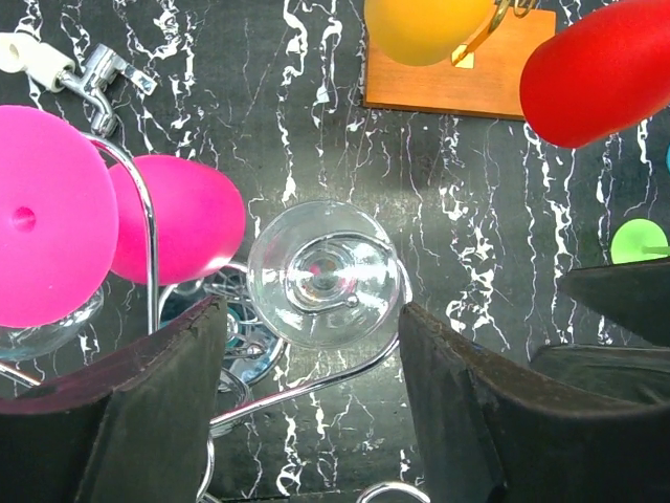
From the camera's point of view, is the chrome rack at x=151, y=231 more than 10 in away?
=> no
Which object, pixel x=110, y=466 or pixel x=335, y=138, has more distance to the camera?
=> pixel x=335, y=138
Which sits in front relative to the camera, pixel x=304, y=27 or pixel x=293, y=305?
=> pixel x=293, y=305
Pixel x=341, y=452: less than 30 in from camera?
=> yes
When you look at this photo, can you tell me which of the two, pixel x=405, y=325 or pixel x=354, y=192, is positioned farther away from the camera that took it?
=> pixel x=354, y=192
